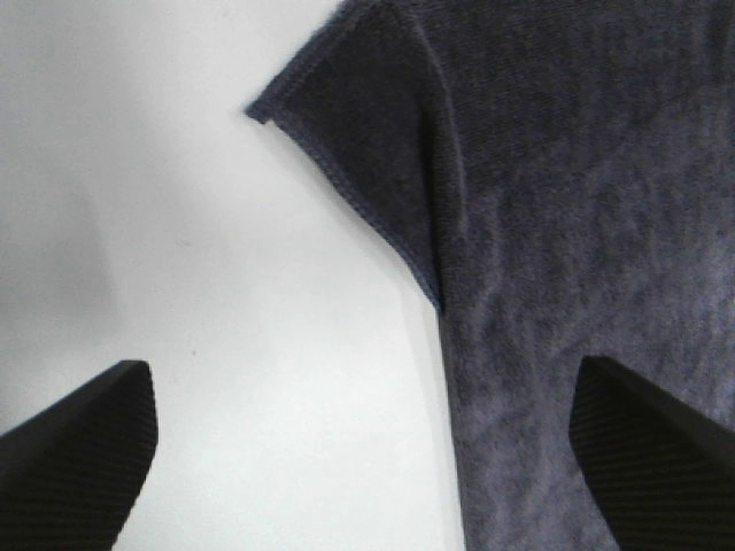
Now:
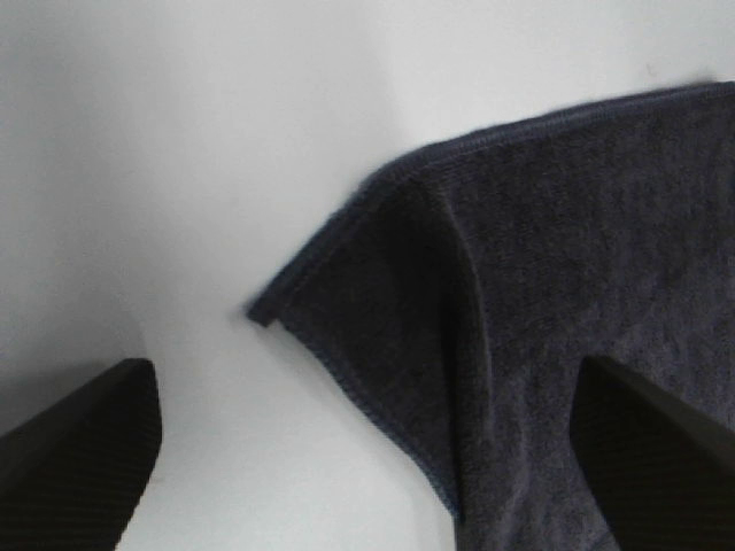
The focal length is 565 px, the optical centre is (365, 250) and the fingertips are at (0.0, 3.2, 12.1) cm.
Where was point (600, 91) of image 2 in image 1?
out of view
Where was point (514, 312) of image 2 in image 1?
[487, 137]
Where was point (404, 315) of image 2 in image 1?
[386, 129]
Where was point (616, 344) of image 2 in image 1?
[586, 177]
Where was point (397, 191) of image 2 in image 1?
[371, 10]
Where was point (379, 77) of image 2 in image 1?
out of view
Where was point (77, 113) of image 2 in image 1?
out of view
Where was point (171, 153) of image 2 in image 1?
out of view
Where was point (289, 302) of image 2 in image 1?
[282, 105]
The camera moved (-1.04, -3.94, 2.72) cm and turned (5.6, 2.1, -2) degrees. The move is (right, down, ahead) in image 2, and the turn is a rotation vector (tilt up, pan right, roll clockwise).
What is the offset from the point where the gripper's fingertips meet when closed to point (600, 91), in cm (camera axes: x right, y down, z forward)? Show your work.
In image 1: out of view, so can't triangulate
Estimated depth ≈ 20.4 cm
Right of the camera = (x - centre x) × depth / focal length = (600 - 365) × 20.4 / 565 = 8.5 cm
Down from the camera = (y - centre y) × depth / focal length = (91 - 250) × 20.4 / 565 = -5.7 cm
Offset = (right, down, depth) - fingertips = (8.5, -5.7, 20.4) - (0.0, 3.2, 12.1) = (8.5, -8.9, 8.3) cm
Between the fingers? no
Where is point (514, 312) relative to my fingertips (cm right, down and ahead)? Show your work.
In image 1: (487, 137)
Lens distortion: small
With the camera's turn undone = (487, 137) rotated by (-5.6, -2.1, 2) degrees = (467, 198)
Disparity in y = 198 - 312 = -114 px
Pixels from centre = 198 - 250 = -52 px
Depth = (focal length × move down - pixels from centre × move ahead) / disparity = (565 × (-3.94) - (-52) × 2.72) / (-114) = (-2226.1 - (-141.44)) / (-114) = -2084.66 / (-114) = 18.3 cm
Right of the camera = (x - centre x) × depth / focal length = (514 - 365) × 18.3 / 565 = 4.8 cm
Down from the camera = (y - centre y) × depth / focal length = (312 - 250) × 18.3 / 565 = 2.0 cm
Offset = (right, down, depth) - fingertips = (4.8, 2.0, 18.3) - (0.0, 3.2, 12.1) = (4.8, -1.2, 6.2) cm
Between the fingers? no
